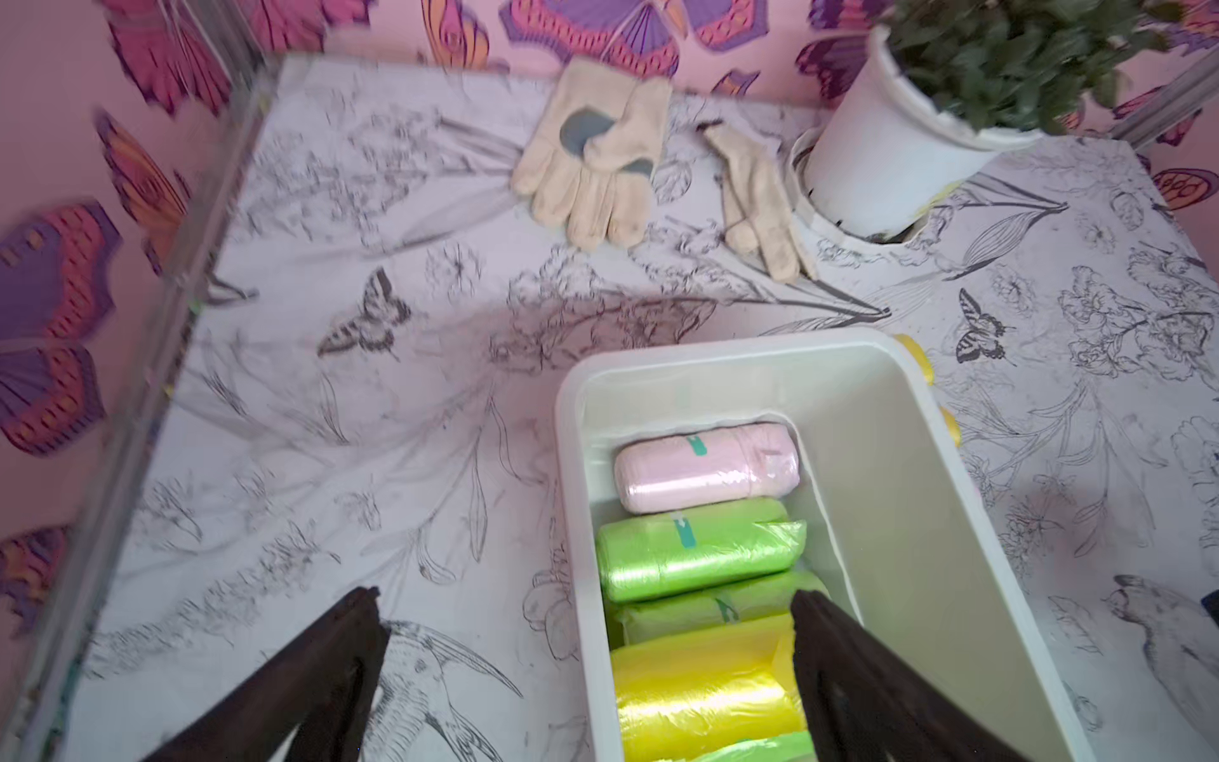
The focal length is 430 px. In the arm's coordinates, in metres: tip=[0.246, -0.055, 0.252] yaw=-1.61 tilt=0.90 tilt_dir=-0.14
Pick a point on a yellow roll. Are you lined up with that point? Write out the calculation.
Yellow roll: at (705, 686)
Spot straight below the gripper: (549, 593)
Error right in the picture ≈ 0.083 m
Error up in the picture ≈ -0.042 m
Picture right, in the arm's axes = (cos(yaw), sin(yaw)) = (cos(-1.61), sin(-1.61)) = (-0.039, -0.999)
Picture up, in the arm's axes = (-sin(yaw), cos(yaw)) = (0.999, -0.039)
Move = error right × picture right + error up × picture up = 0.083 × (-0.039, -0.999) + (-0.042) × (0.999, -0.039) = (-0.045, -0.081) m
Goal = tip + move = (0.246, -0.055) + (-0.045, -0.081) = (0.201, -0.136) m
Distance to move = √((-0.045)² + (-0.081)²) = 0.093 m
Lined up (within 0.02 m)? 0.093 ≥ 0.02, so no
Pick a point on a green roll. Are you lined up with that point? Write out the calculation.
Green roll: at (662, 554)
Spot straight below the gripper: (549, 593)
Error right in the picture ≈ 0.072 m
Error up in the picture ≈ 0.023 m
Picture right, in the arm's axes = (cos(yaw), sin(yaw)) = (cos(-1.61), sin(-1.61)) = (-0.039, -0.999)
Picture up, in the arm's axes = (-sin(yaw), cos(yaw)) = (0.999, -0.039)
Move = error right × picture right + error up × picture up = 0.072 × (-0.039, -0.999) + 0.023 × (0.999, -0.039) = (0.020, -0.073) m
Goal = tip + move = (0.246, -0.055) + (0.020, -0.073) = (0.266, -0.128) m
Distance to move = √(0.020² + (-0.073)²) = 0.076 m
Lined up (within 0.02 m)? 0.076 ≥ 0.02, so no
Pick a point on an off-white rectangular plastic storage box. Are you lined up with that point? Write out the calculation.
Off-white rectangular plastic storage box: at (903, 554)
Spot straight below the gripper: (549, 593)
Error right in the picture ≈ 0.199 m
Error up in the picture ≈ 0.020 m
Picture right, in the arm's axes = (cos(yaw), sin(yaw)) = (cos(-1.61), sin(-1.61)) = (-0.039, -0.999)
Picture up, in the arm's axes = (-sin(yaw), cos(yaw)) = (0.999, -0.039)
Move = error right × picture right + error up × picture up = 0.199 × (-0.039, -0.999) + 0.020 × (0.999, -0.039) = (0.012, -0.200) m
Goal = tip + move = (0.246, -0.055) + (0.012, -0.200) = (0.258, -0.255) m
Distance to move = √(0.012² + (-0.200)²) = 0.200 m
Lined up (within 0.02 m)? 0.200 ≥ 0.02, so no
